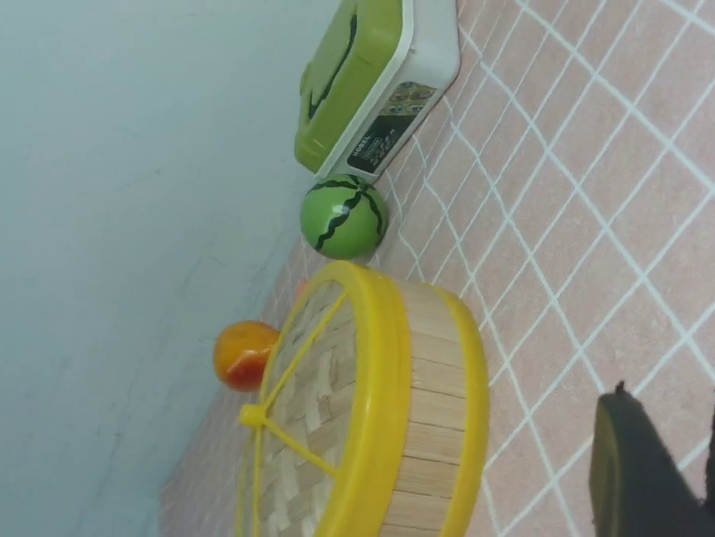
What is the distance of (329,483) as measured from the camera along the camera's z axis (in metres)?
0.376

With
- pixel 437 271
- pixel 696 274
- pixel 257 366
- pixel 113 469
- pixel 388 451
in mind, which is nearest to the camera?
pixel 696 274

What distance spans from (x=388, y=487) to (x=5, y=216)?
0.683 metres

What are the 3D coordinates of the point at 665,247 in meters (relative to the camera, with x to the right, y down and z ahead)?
(0.139, -0.010, 0.297)

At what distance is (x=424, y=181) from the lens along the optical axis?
560 mm

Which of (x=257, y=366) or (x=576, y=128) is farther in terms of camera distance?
(x=257, y=366)

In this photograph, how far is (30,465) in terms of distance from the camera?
1.120 m

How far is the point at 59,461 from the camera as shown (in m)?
1.124

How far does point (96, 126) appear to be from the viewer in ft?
2.625

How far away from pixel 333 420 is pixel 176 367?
69.0 centimetres

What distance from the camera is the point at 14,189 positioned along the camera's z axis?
2.738 ft

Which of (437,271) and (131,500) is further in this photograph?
(131,500)

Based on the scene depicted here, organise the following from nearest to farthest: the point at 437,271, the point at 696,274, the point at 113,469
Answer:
the point at 696,274
the point at 437,271
the point at 113,469

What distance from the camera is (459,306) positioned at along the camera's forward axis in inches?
17.55

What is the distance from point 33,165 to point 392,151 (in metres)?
0.459

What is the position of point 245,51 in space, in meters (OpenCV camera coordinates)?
(-0.124, -0.242, 0.764)

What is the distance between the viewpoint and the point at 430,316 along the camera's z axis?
425 mm

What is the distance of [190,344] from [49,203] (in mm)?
280

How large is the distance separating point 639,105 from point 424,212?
235mm

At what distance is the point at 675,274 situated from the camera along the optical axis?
0.951 ft

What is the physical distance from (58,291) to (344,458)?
26.97 inches

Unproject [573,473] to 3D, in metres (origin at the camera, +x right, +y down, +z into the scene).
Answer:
(0.105, 0.099, 0.322)

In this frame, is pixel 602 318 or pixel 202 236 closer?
pixel 602 318
